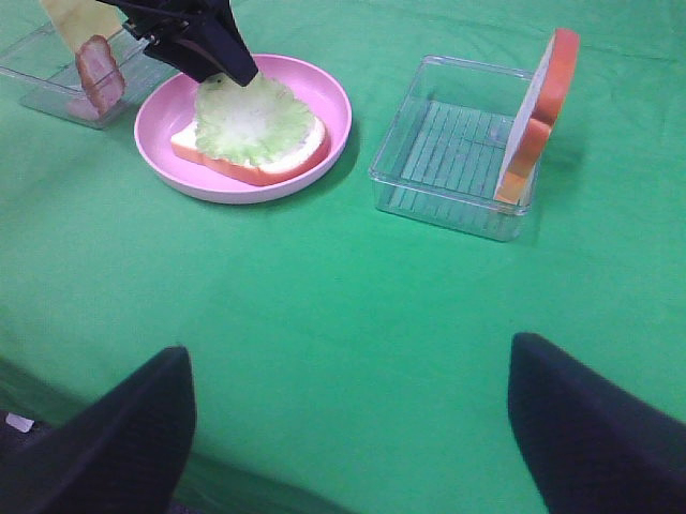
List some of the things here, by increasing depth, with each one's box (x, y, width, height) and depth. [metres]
- bread slice: [495, 29, 85, 176], 0.400 m
- bread slice: [170, 117, 159, 69], 0.486 m
- clear plastic basket: [370, 56, 169, 185], 0.517 m
- pink plate: [134, 55, 218, 148], 0.540 m
- yellow cheese slice: [40, 0, 81, 52], 0.592 m
- clear plastic basket: [0, 21, 175, 107], 0.601 m

